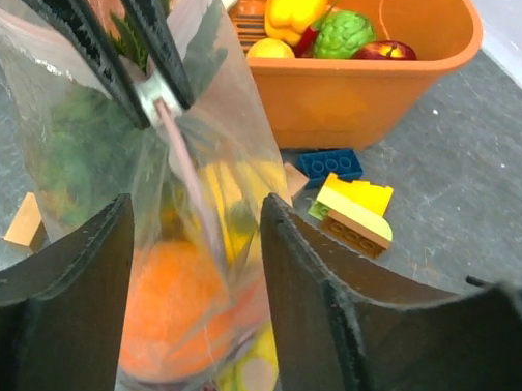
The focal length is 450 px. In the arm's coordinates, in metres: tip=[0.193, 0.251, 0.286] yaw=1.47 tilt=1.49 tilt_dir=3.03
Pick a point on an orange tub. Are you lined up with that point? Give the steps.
Orange tub: pixel (337, 102)
Spot straight below the gripper: (163, 357)
Gap right in the picture ~ 0.141 m
Gap up in the picture ~ 0.194 m
Picture right, in the arm's axes = (cos(yaw), sin(yaw)) = (cos(1.47), sin(1.47)) = (0.101, 0.995)
Picture up, in the arm's axes = (-sin(yaw), cos(yaw)) = (-0.995, 0.101)
Move = gap right * picture right + gap up * picture up = 0.141 * (0.101, 0.995) + 0.194 * (-0.995, 0.101) = (-0.179, 0.160) m
New position = tip + move = (0.193, 0.251) + (-0.179, 0.160) = (0.014, 0.411) m
Distance to move = sqrt((-0.179)**2 + 0.160**2) = 0.240 m
Lined up (within 0.02 m)? 0.240 >= 0.02, so no
